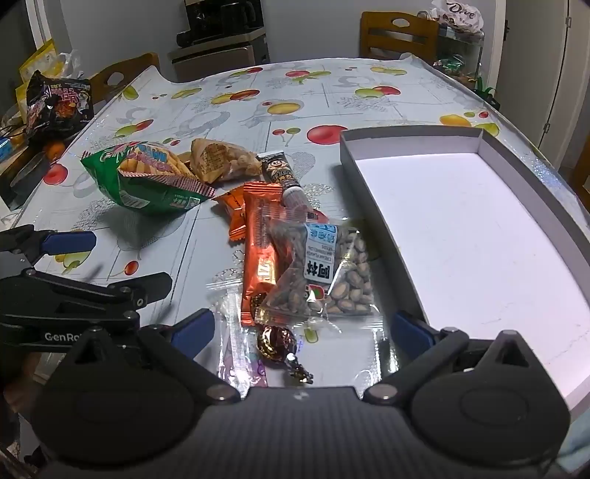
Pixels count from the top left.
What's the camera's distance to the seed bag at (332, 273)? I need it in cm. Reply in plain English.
The distance between the lens and the seed bag at (332, 273) is 18.2 centimeters.
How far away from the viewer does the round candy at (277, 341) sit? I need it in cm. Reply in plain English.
Relative to the camera, the round candy at (277, 341) sits at a depth of 15.9 centimeters.
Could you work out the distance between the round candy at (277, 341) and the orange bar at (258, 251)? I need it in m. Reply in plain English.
The vector from the round candy at (277, 341) to the orange bar at (258, 251) has a length of 0.070 meters.
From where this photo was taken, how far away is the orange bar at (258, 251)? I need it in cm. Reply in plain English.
The distance from the camera to the orange bar at (258, 251) is 20.0 centimeters.
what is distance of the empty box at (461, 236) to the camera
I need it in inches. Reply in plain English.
The range from the camera to the empty box at (461, 236) is 8.2 inches.
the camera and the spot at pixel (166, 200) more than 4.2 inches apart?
yes
